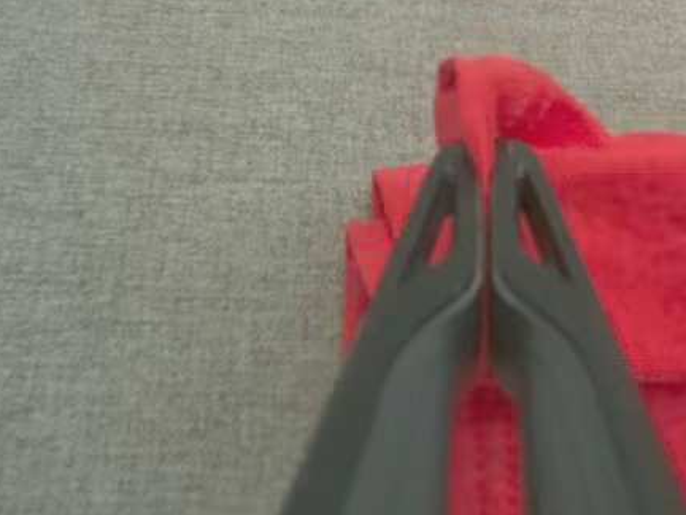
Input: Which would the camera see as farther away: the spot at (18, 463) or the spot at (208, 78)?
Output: spot at (208, 78)
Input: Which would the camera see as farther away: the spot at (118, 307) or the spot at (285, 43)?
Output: spot at (285, 43)
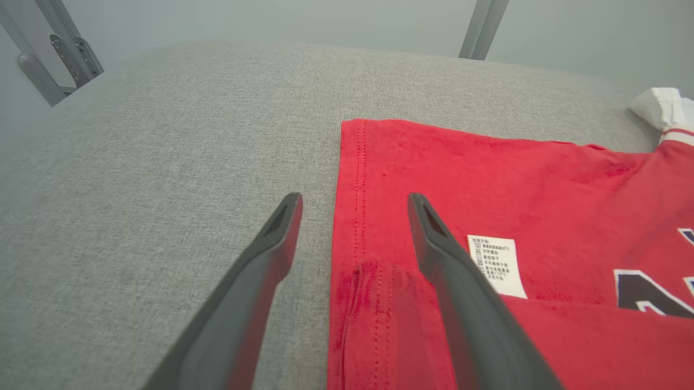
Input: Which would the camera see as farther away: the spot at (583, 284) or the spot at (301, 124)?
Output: spot at (301, 124)
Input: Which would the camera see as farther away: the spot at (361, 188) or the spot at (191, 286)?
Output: spot at (361, 188)
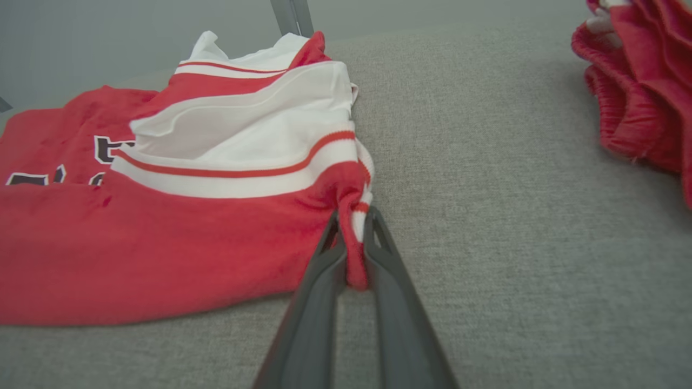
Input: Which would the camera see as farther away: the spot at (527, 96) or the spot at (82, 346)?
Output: spot at (527, 96)
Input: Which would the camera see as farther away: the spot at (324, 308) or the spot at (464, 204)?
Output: spot at (464, 204)
